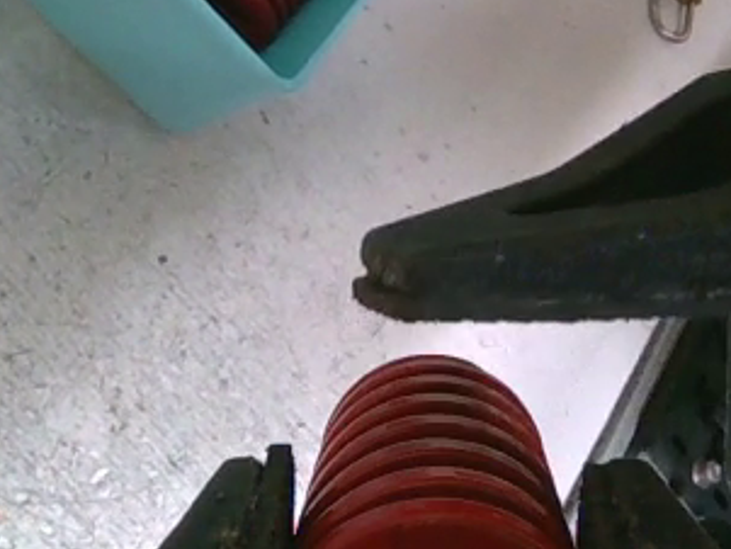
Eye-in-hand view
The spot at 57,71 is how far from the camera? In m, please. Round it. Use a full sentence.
The estimated depth of the spot at 57,71 from the camera is 0.30 meters.
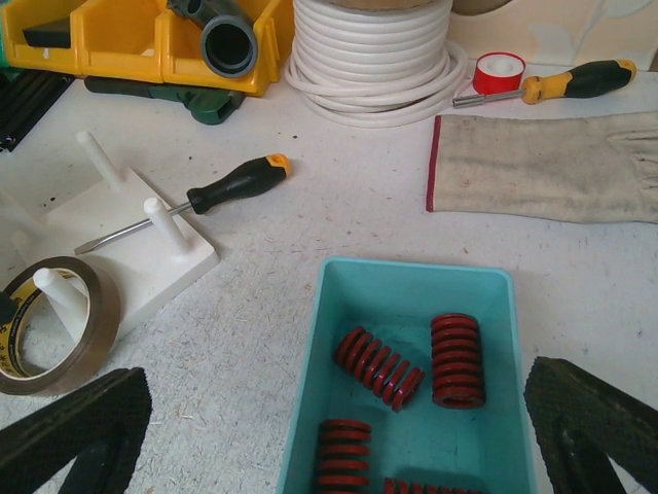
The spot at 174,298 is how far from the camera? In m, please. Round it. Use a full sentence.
The estimated depth of the spot at 174,298 from the camera is 0.31 meters.
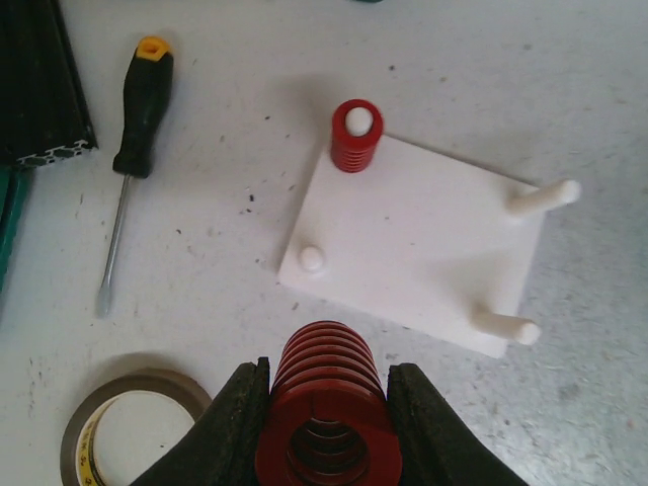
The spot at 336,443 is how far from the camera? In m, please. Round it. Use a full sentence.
The estimated depth of the spot at 336,443 from the camera is 0.09 meters.
